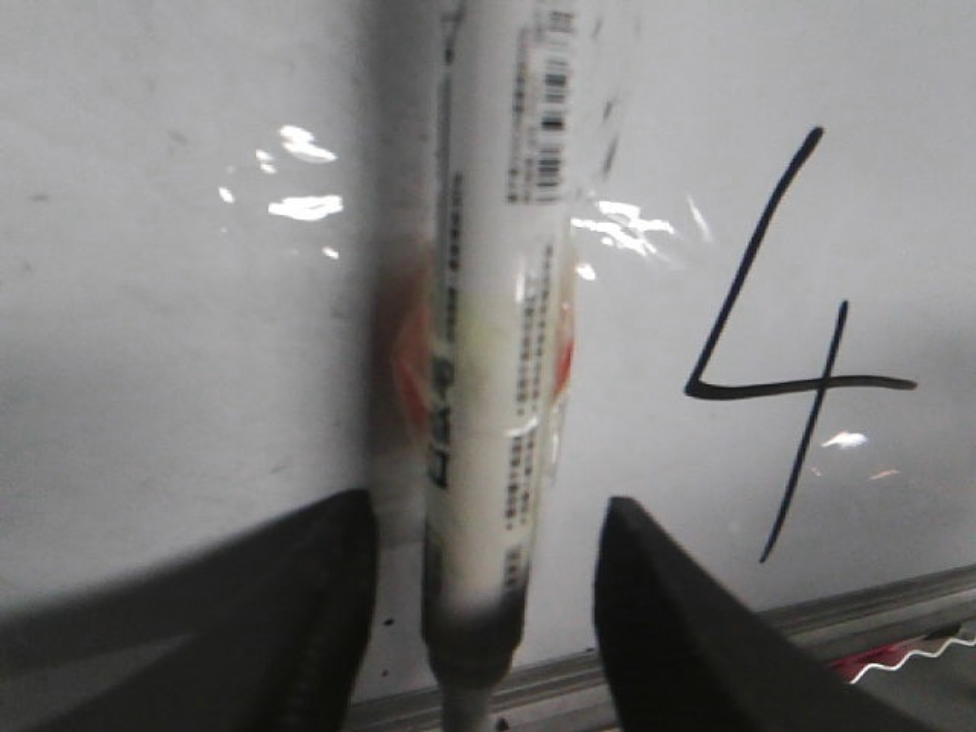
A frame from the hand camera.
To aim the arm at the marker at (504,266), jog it 0 cm right and 5 cm up.
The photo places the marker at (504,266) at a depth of 9 cm.
